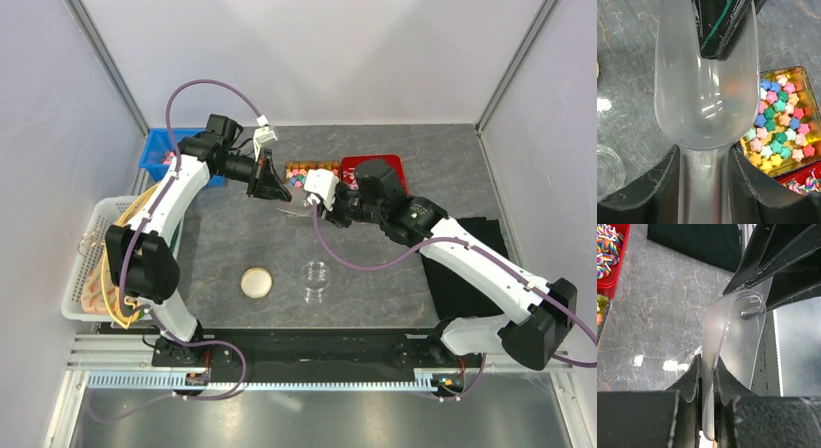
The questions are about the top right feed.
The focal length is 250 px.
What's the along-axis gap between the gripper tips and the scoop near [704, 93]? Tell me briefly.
The axial distance from the jaws to the scoop near [704, 93] is 3.0 cm.
